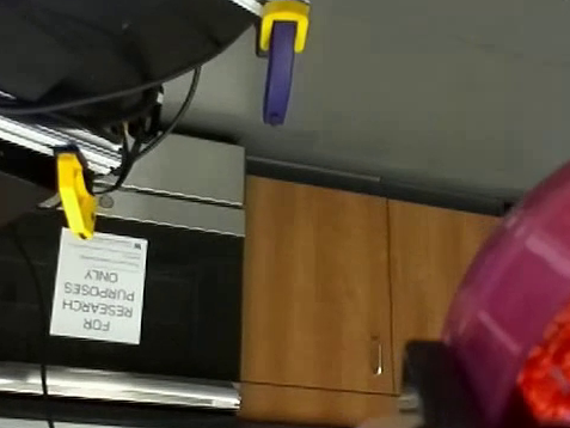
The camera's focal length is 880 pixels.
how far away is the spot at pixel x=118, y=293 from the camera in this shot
Looks like 224 centimetres.

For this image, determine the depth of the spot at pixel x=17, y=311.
Somewhere near 215 centimetres.

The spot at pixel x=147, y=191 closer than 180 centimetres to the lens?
no

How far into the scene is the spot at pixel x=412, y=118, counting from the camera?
Roughly 239 centimetres.

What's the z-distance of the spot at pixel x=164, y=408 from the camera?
The camera is 213 centimetres from the spot at pixel x=164, y=408.

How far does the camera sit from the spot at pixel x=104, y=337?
Its depth is about 217 centimetres.

